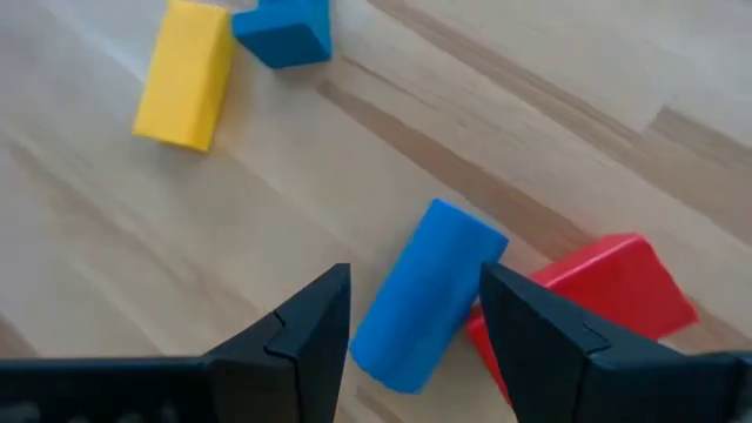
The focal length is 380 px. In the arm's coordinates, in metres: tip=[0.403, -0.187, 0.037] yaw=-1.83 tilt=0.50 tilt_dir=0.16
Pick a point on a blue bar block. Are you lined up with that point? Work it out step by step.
Blue bar block: pixel (425, 297)
Where the gripper would land: (427, 273)
Offset right in the picture ≈ 0.000 m
Offset up in the picture ≈ -0.007 m
Picture right, in the arm's axes = (cos(yaw), sin(yaw)) = (cos(-1.83), sin(-1.83)) = (-0.256, -0.967)
Picture up, in the arm's axes = (-sin(yaw), cos(yaw)) = (0.967, -0.256)
Move = offset right × picture right + offset up × picture up = 0.000 × (-0.256, -0.967) + (-0.007) × (0.967, -0.256) = (-0.007, 0.002) m
New position = tip + move = (0.403, -0.187) + (-0.007, 0.002) = (0.396, -0.185) m
Distance to move = √((-0.007)² + 0.002²) = 0.007 m
Lined up (within 0.02 m)? 0.007 < 0.02, so yes
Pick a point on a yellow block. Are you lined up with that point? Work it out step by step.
Yellow block: pixel (182, 72)
Where the gripper would land: (427, 273)
Offset right in the picture ≈ -0.105 m
Offset up in the picture ≈ 0.083 m
Picture right, in the arm's axes = (cos(yaw), sin(yaw)) = (cos(-1.83), sin(-1.83)) = (-0.256, -0.967)
Picture up, in the arm's axes = (-sin(yaw), cos(yaw)) = (0.967, -0.256)
Move = offset right × picture right + offset up × picture up = -0.105 × (-0.256, -0.967) + 0.083 × (0.967, -0.256) = (0.107, 0.080) m
New position = tip + move = (0.403, -0.187) + (0.107, 0.080) = (0.510, -0.107) m
Distance to move = √(0.107² + 0.080²) = 0.134 m
Lined up (within 0.02 m)? 0.134 ≥ 0.02, so no
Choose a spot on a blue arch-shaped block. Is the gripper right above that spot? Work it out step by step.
Blue arch-shaped block: pixel (282, 28)
Where the gripper would land: (427, 273)
Offset right in the picture ≈ -0.053 m
Offset up in the picture ≈ 0.089 m
Picture right, in the arm's axes = (cos(yaw), sin(yaw)) = (cos(-1.83), sin(-1.83)) = (-0.256, -0.967)
Picture up, in the arm's axes = (-sin(yaw), cos(yaw)) = (0.967, -0.256)
Move = offset right × picture right + offset up × picture up = -0.053 × (-0.256, -0.967) + 0.089 × (0.967, -0.256) = (0.100, 0.028) m
New position = tip + move = (0.403, -0.187) + (0.100, 0.028) = (0.503, -0.159) m
Distance to move = √(0.100² + 0.028²) = 0.104 m
Lined up (within 0.02 m)? 0.104 ≥ 0.02, so no
